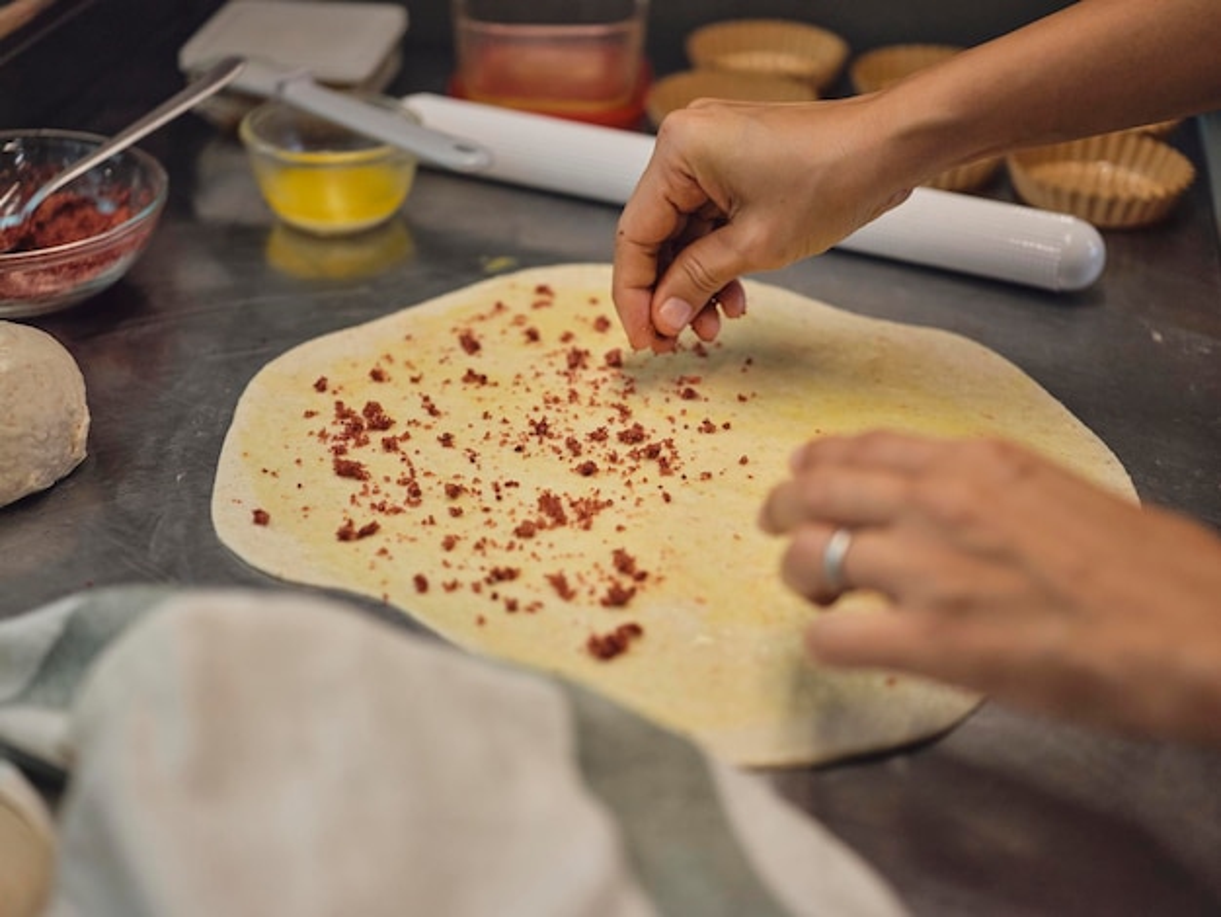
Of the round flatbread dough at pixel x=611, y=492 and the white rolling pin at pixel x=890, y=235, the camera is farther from the white rolling pin.
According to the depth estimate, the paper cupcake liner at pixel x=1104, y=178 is 112.7 centimetres from the camera.
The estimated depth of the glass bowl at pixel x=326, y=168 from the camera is 104.8 centimetres.
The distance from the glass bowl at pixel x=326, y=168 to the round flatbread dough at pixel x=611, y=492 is 29.1 centimetres.
